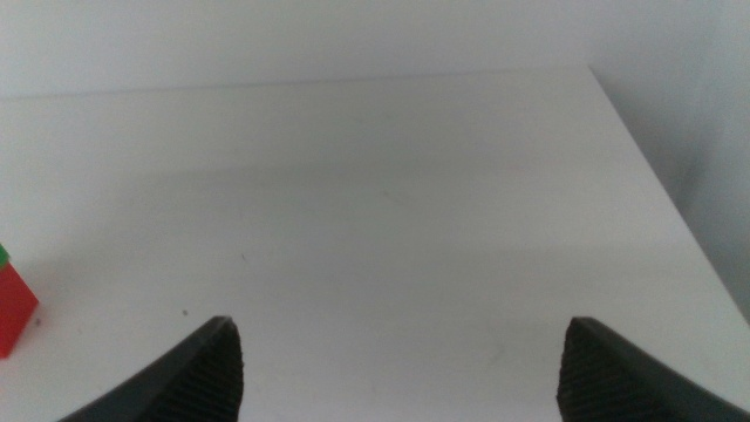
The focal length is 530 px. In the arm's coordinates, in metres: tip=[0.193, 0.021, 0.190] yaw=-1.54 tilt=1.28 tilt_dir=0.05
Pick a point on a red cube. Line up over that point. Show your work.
Red cube: at (14, 307)
Going straight down, the gripper lands: below the picture
Offset right in the picture ≈ -0.267 m
Offset up in the picture ≈ 0.173 m
Picture right, in the arm's axes = (cos(yaw), sin(yaw)) = (cos(-1.54), sin(-1.54)) = (0.031, -1.000)
Picture up, in the arm's axes = (-sin(yaw), cos(yaw)) = (1.000, 0.031)
Move = offset right × picture right + offset up × picture up = -0.267 × (0.031, -1.000) + 0.173 × (1.000, 0.031) = (0.165, 0.272) m
New position = tip + move = (0.193, 0.021) + (0.165, 0.272) = (0.358, 0.293) m
Distance to move = √(0.165² + 0.272²) = 0.318 m
Already lined up (within 0.02 m)? 0.318 ≥ 0.02, so no
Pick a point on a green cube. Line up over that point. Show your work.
Green cube: at (5, 253)
Going straight down, the gripper lands: below the picture
Offset right in the picture ≈ -0.259 m
Offset up in the picture ≈ 0.184 m
Picture right, in the arm's axes = (cos(yaw), sin(yaw)) = (cos(-1.54), sin(-1.54)) = (0.031, -1.000)
Picture up, in the arm's axes = (-sin(yaw), cos(yaw)) = (1.000, 0.031)
Move = offset right × picture right + offset up × picture up = -0.259 × (0.031, -1.000) + 0.184 × (1.000, 0.031) = (0.176, 0.265) m
New position = tip + move = (0.193, 0.021) + (0.176, 0.265) = (0.369, 0.286) m
Distance to move = √(0.176² + 0.265²) = 0.318 m
Already lined up (within 0.02 m)? 0.318 ≥ 0.02, so no
